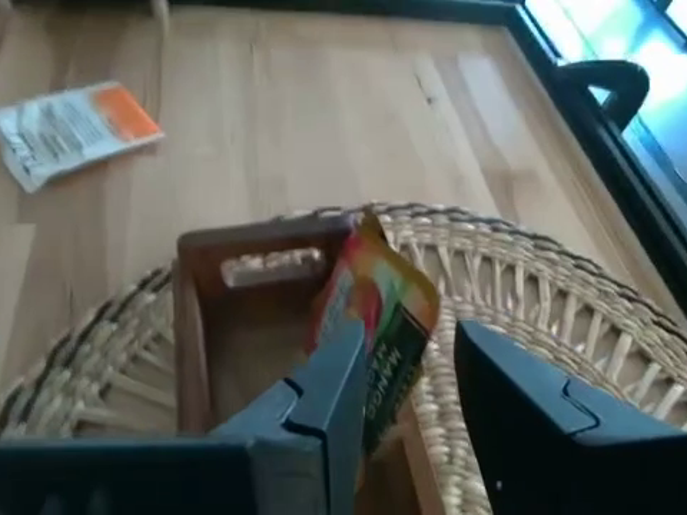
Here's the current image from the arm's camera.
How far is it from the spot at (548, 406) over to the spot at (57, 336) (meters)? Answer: 0.22
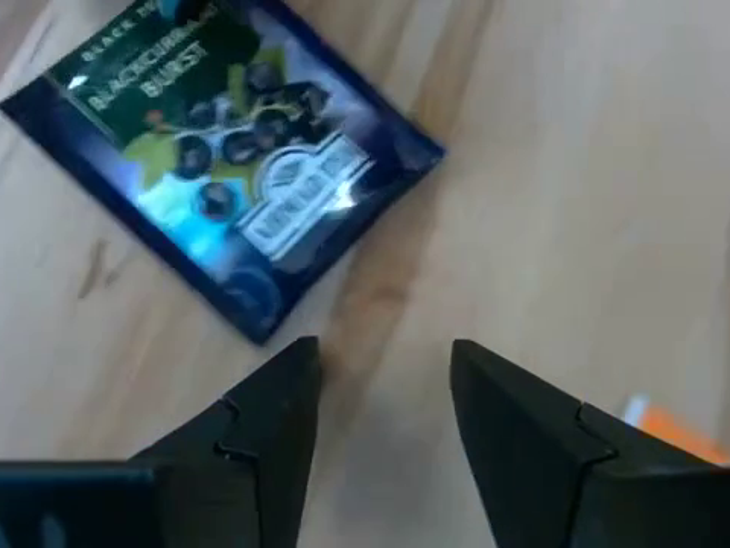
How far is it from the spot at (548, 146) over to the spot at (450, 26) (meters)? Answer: 0.04
